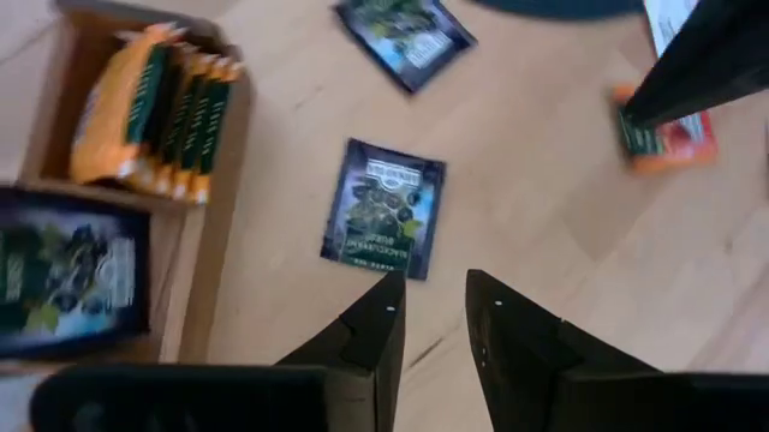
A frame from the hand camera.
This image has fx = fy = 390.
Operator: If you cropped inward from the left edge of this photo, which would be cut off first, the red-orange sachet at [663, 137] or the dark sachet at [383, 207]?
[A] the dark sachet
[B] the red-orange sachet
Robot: [A]
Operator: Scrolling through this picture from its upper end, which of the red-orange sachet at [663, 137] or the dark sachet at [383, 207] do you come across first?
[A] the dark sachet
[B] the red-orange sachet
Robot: [B]
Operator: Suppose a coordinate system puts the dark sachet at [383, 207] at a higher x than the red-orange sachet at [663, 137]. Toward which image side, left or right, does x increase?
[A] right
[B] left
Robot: [B]
